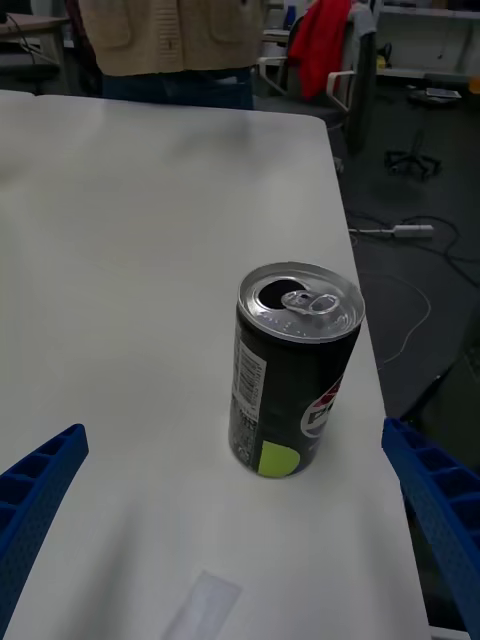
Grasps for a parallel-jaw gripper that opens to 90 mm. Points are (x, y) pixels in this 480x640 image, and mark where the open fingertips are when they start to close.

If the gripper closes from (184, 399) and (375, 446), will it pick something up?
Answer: No

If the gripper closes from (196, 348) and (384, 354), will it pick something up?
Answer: Yes

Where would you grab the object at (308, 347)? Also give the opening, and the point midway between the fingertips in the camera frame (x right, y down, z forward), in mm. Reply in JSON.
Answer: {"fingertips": [[211, 332], [373, 364]], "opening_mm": 75, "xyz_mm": [24, 12, 181]}

